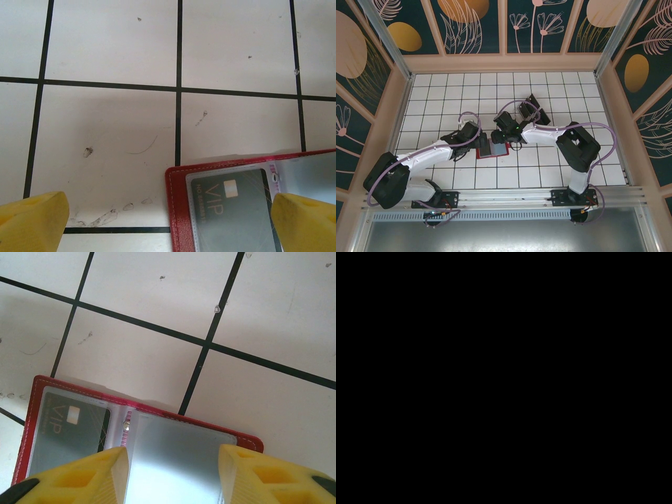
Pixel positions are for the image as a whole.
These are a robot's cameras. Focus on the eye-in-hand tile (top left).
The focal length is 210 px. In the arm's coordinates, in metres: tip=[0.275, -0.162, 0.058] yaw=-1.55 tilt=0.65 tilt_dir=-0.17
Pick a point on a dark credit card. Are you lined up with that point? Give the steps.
Dark credit card: at (233, 207)
Going straight down, the gripper lands at: (159, 189)
Gap right in the image ≈ 0.050 m
Gap up in the image ≈ -0.011 m
Image right, in the arm's axes = (cos(yaw), sin(yaw)) = (cos(-1.55), sin(-1.55)) = (0.021, -1.000)
Image up, in the arm's axes = (-sin(yaw), cos(yaw)) = (1.000, 0.021)
Move = gap right * image right + gap up * image up = 0.050 * (0.021, -1.000) + (-0.011) * (1.000, 0.021) = (-0.010, -0.050) m
New position = tip + move = (0.275, -0.162) + (-0.010, -0.050) = (0.265, -0.212) m
Length of the move = sqrt((-0.010)^2 + (-0.050)^2) = 0.051 m
Lined up (within 0.02 m)? 0.051 >= 0.02, so no
